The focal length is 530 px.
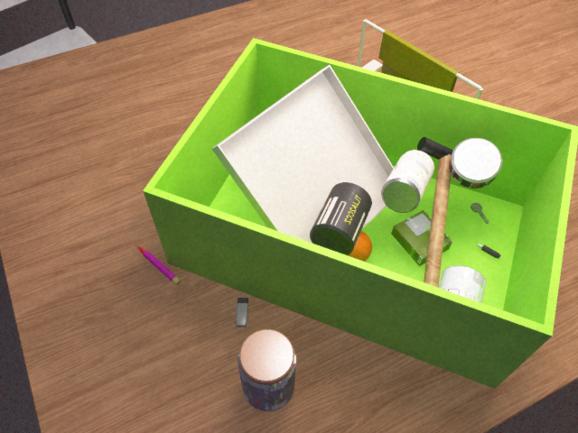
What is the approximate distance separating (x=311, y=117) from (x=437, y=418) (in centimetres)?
53.2

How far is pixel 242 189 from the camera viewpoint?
0.852 m

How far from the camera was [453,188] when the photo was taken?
3.562ft

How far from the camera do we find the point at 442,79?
107.0cm

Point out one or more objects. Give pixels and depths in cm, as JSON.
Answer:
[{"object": "can", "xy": [407, 181], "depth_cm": 86.5}, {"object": "tray", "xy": [304, 155], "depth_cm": 91.1}, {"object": "hammer", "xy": [437, 208], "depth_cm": 91.6}, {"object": "plug", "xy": [242, 312], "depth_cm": 91.5}]

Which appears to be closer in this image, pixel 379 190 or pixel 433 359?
pixel 433 359

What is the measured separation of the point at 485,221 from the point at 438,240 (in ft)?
0.660

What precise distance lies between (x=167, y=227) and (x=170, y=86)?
1.696 ft

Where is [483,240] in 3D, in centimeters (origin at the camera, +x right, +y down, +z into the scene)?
(37.2, 4.6, 101.5)

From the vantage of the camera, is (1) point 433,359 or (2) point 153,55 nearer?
(1) point 433,359

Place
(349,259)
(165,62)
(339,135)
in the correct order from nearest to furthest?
1. (349,259)
2. (339,135)
3. (165,62)

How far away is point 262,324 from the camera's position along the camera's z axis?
91.4 centimetres

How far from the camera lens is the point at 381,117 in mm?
1027

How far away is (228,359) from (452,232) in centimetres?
48.8

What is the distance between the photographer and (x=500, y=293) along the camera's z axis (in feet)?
3.118

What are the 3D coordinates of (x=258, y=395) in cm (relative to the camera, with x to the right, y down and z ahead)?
(-4.3, 25.7, 76.1)

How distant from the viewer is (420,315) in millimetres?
765

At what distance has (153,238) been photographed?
101.1 cm
